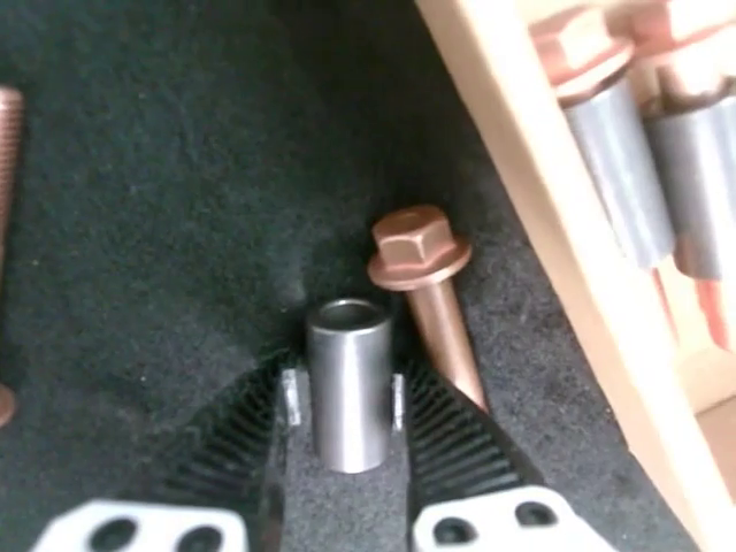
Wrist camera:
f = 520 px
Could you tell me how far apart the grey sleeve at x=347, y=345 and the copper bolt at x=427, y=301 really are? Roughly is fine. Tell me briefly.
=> Around 2 centimetres.
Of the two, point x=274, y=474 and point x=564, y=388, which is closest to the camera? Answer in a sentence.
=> Point x=274, y=474 is nearer the lens.
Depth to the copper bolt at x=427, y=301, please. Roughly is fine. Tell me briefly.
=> 11 centimetres from the camera.
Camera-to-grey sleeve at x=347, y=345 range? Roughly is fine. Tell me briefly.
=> 10 centimetres or so.
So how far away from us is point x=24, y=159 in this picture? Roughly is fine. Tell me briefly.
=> 10 centimetres.
